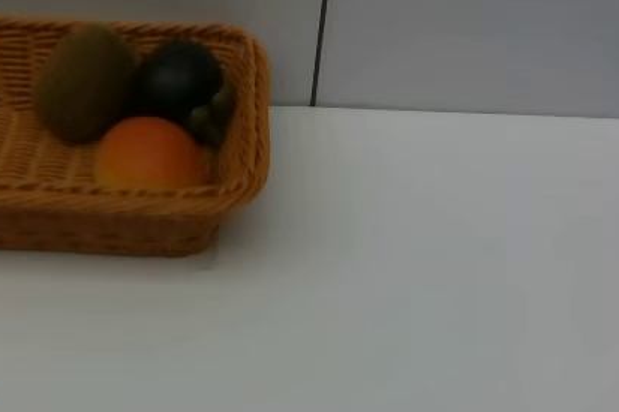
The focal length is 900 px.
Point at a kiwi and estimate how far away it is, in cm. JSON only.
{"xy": [80, 92], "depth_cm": 60.7}
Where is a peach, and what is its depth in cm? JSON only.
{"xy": [147, 152], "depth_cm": 56.4}
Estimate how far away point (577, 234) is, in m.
0.605
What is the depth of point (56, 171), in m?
0.637
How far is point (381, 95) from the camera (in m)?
0.705
